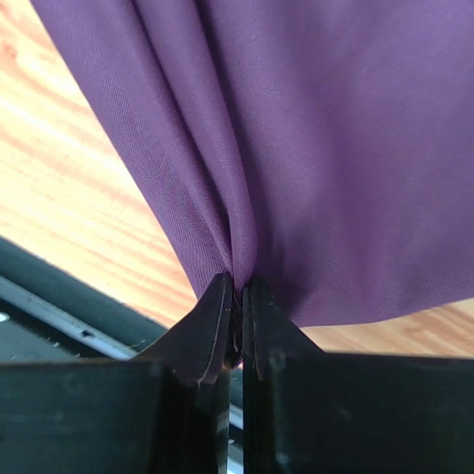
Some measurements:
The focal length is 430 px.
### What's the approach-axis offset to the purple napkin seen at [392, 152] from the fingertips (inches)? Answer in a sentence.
The approach-axis offset between the TCP and the purple napkin seen at [392, 152] is 0.9 in.

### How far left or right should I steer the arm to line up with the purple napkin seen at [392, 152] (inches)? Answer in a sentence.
The sideways correction needed to align the end effector with the purple napkin seen at [392, 152] is 1.9 in right.

